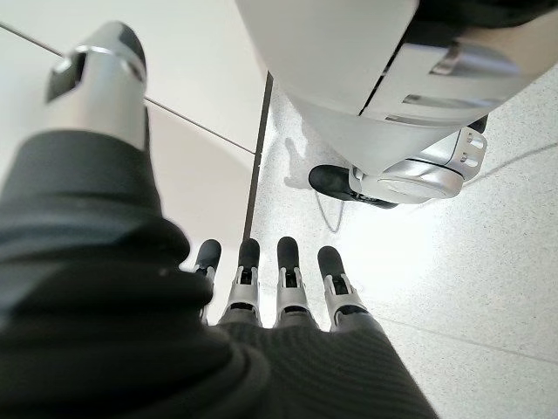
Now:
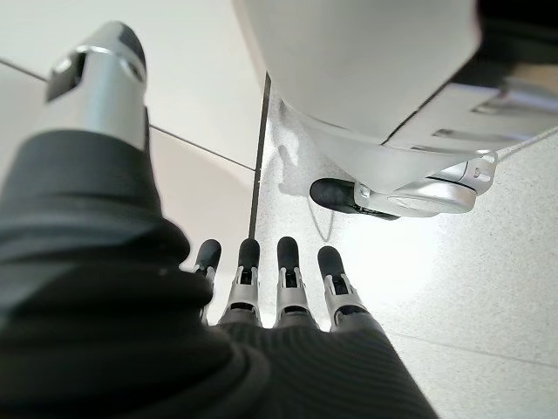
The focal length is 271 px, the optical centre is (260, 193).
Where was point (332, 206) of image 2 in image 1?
[330, 192]
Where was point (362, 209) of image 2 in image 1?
[358, 196]
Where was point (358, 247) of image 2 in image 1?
[353, 234]
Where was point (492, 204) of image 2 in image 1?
[488, 197]
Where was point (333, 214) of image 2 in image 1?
[332, 201]
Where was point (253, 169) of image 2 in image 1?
[253, 153]
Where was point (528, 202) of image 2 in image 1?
[525, 197]
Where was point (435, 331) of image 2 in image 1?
[422, 318]
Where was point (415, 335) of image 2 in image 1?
[403, 321]
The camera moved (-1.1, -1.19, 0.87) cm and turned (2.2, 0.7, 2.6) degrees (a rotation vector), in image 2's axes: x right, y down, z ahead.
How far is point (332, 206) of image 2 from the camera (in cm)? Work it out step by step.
Same point in image 1: (330, 192)
Lens distortion: small
Corrected for the turn = (330, 192) rotated by (-2.2, -0.7, -2.6) degrees = (327, 199)
Shift in y = 199 - 206 = -7 px, too small to triangulate
Estimated depth ≈ 59.6 cm
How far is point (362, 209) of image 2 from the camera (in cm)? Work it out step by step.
Same point in image 1: (358, 196)
Lens distortion: small
Corrected for the turn = (358, 196) rotated by (-2.2, -0.7, -2.6) degrees = (355, 202)
Shift in x = 355 - 362 = -7 px, too small to triangulate
Estimated depth ≈ 57.8 cm
